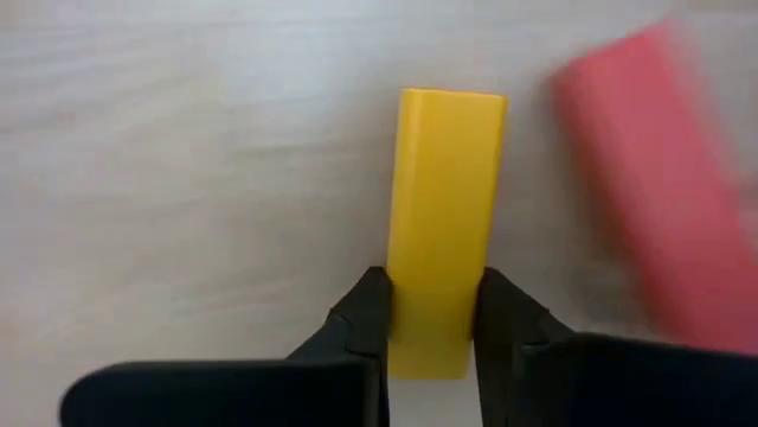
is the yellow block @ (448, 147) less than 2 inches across Yes.
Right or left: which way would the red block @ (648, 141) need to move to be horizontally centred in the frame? Left.
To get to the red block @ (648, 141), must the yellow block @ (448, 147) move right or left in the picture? Right.
